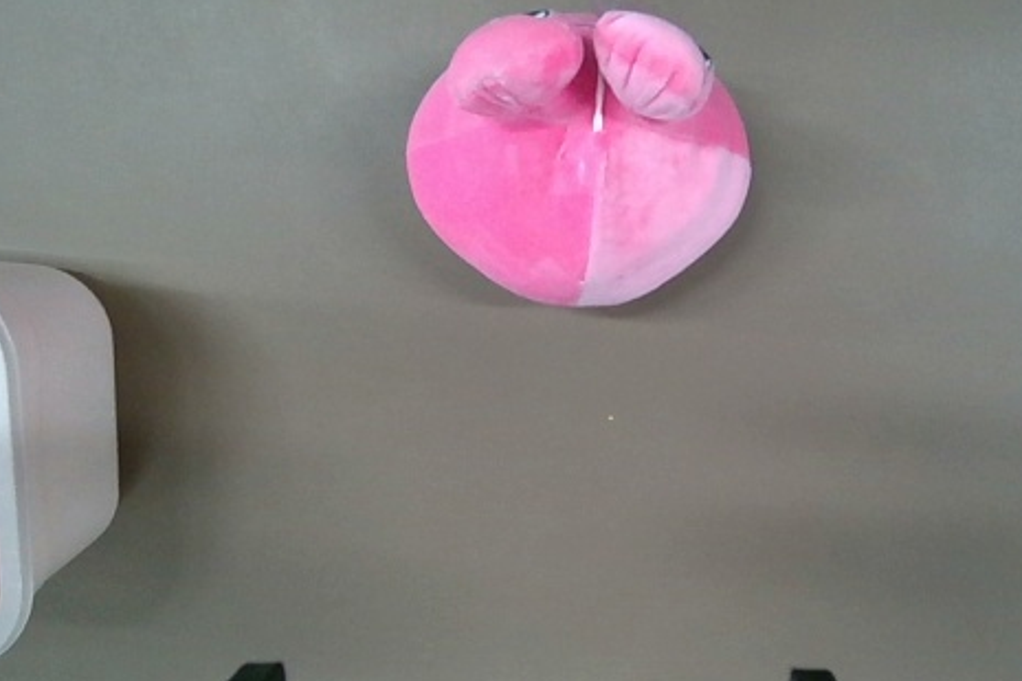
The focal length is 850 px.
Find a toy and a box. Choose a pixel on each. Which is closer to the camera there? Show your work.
Toy: at (579, 187), depth ~ 40.0 cm
Box: at (29, 488), depth ~ 44.1 cm
Depths: 40.0 < 44.1
Answer: toy
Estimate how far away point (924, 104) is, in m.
0.523
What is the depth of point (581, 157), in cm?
39.5
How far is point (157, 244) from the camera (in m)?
0.554
